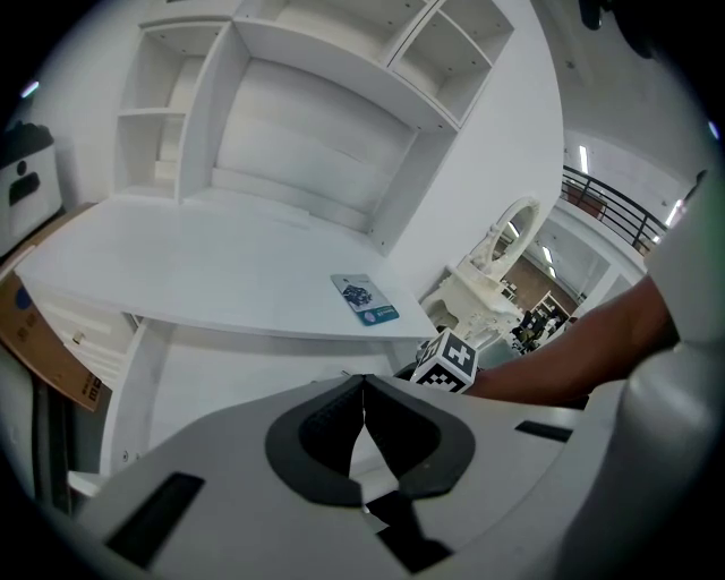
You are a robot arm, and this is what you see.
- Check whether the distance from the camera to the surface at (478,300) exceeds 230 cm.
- no
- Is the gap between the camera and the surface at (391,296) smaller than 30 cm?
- no
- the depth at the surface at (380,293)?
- 40.9 cm
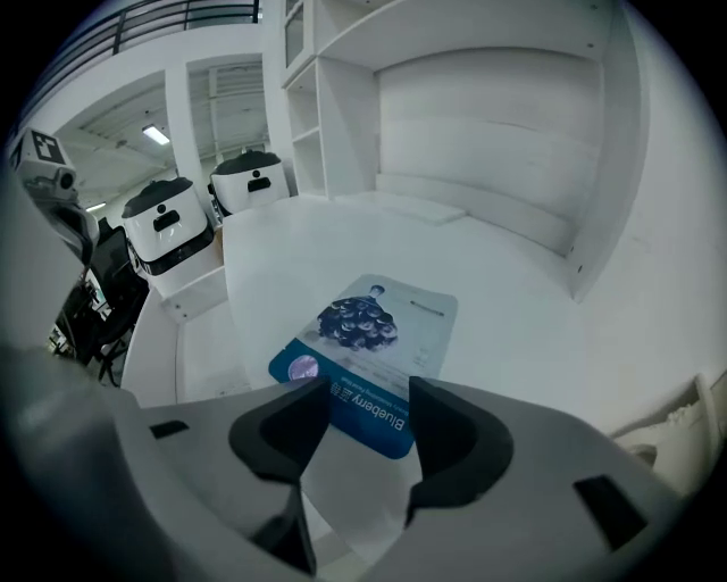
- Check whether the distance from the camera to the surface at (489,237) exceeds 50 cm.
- no
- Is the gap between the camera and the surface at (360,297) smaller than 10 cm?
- no
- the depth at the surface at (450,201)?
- 45.4 cm
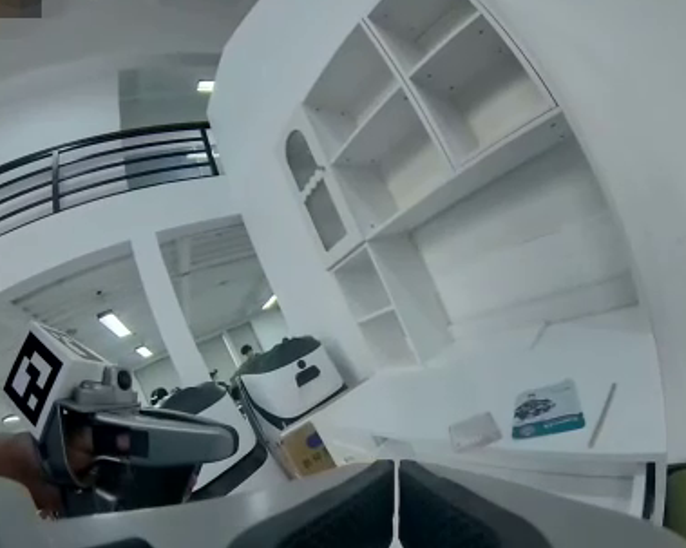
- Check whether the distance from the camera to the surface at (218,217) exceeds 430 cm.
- no
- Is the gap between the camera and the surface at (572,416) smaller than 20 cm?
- no
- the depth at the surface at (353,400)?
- 89.7 cm
